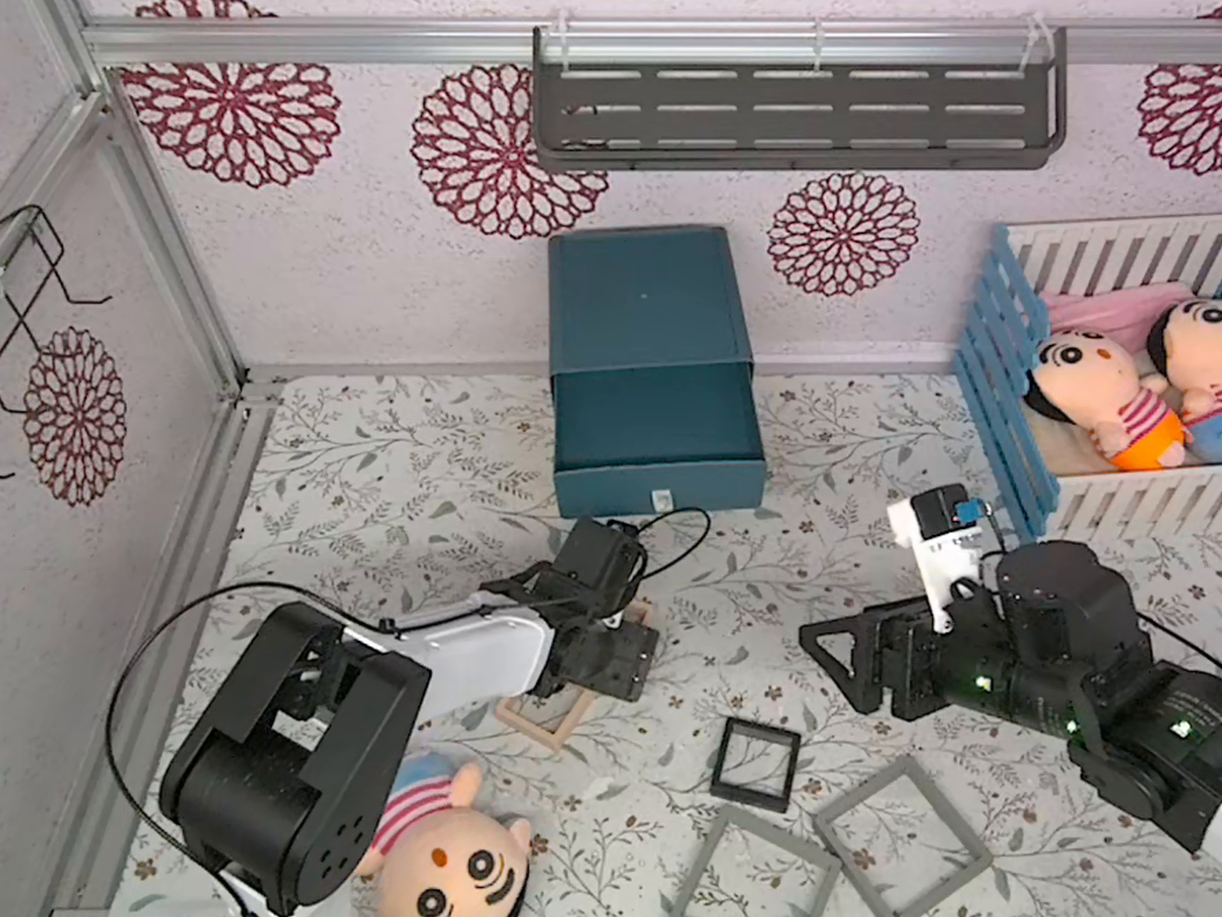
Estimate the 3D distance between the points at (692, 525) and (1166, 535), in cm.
50.3
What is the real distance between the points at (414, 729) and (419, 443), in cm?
67.8
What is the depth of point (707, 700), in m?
0.966
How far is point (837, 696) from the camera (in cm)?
96.8
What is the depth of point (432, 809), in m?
0.832
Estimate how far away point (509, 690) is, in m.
0.680
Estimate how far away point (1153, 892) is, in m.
0.854
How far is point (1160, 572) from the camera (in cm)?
105.8
